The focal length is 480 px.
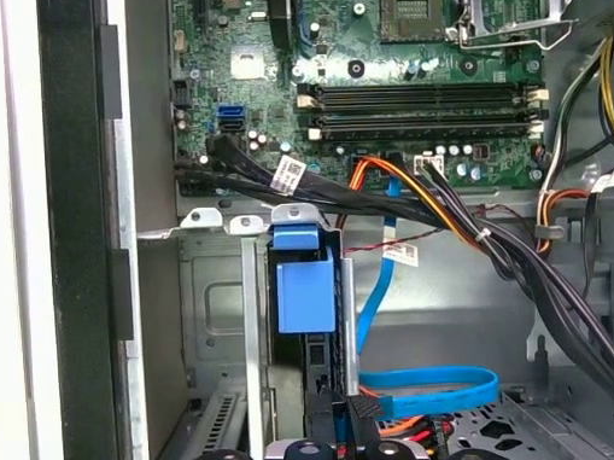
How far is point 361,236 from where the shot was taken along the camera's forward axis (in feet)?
1.07

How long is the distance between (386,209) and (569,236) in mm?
115

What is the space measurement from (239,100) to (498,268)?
7.51 inches

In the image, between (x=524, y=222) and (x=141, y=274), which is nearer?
(x=141, y=274)

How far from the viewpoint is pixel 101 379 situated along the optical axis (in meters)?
0.16

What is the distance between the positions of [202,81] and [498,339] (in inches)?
10.68

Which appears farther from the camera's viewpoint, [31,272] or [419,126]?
[419,126]

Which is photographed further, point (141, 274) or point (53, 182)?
point (141, 274)

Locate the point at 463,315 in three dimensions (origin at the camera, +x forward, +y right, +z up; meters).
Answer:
(0.339, 0.112, -0.061)

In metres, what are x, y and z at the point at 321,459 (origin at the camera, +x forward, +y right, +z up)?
(0.108, 0.003, -0.052)

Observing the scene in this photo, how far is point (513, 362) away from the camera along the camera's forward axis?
13.39 inches

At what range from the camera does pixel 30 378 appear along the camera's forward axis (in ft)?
0.54

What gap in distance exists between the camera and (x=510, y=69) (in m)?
0.32

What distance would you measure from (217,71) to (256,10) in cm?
4.7

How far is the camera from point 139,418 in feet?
0.55

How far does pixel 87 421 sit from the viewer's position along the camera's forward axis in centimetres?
16.0

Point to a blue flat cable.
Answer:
[433,402]

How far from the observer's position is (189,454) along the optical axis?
0.24m
